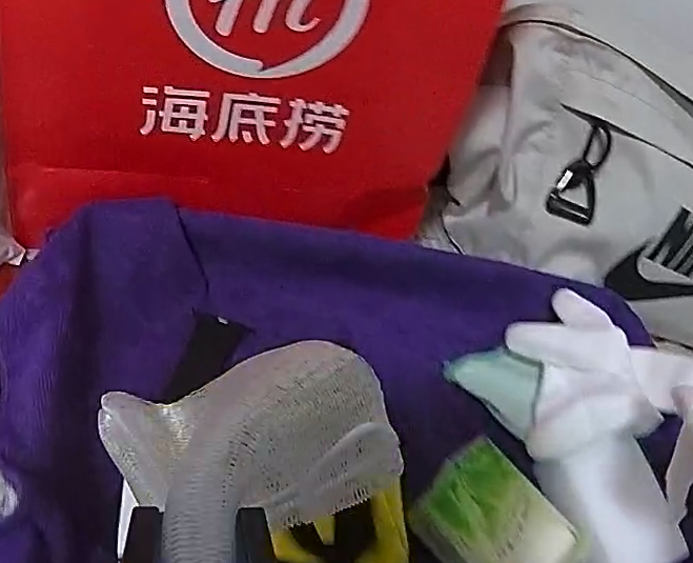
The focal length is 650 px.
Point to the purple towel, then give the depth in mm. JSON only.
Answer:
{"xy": [101, 305], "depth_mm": 279}

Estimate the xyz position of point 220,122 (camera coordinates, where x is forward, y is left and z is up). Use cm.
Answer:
(29.0, 5.6, 7.4)

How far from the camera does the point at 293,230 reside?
331mm

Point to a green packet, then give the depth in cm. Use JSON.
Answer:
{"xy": [495, 542], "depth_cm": 25.2}

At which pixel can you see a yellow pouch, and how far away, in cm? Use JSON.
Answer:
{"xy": [338, 545], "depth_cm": 22.7}

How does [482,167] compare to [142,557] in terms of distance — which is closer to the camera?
[142,557]

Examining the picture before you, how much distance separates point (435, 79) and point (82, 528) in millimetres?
250

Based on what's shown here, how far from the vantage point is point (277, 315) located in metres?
0.326

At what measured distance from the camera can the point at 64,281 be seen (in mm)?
259

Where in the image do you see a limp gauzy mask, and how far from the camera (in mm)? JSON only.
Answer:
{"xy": [259, 416], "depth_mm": 119}

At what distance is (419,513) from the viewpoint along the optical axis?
25.6 centimetres

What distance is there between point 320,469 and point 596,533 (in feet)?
0.656

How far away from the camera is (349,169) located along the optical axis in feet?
1.069

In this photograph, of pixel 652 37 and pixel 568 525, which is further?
pixel 652 37

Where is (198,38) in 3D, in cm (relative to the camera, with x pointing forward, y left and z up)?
(25.7, 5.8, 10.5)

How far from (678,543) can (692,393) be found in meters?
0.077

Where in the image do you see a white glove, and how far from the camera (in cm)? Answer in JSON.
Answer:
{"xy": [595, 368], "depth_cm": 29.8}

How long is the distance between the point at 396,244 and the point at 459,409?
0.093 metres

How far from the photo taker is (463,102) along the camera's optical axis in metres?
0.315

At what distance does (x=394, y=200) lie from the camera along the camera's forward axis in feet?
1.144

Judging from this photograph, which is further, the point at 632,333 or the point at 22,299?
the point at 632,333

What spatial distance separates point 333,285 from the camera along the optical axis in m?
0.347
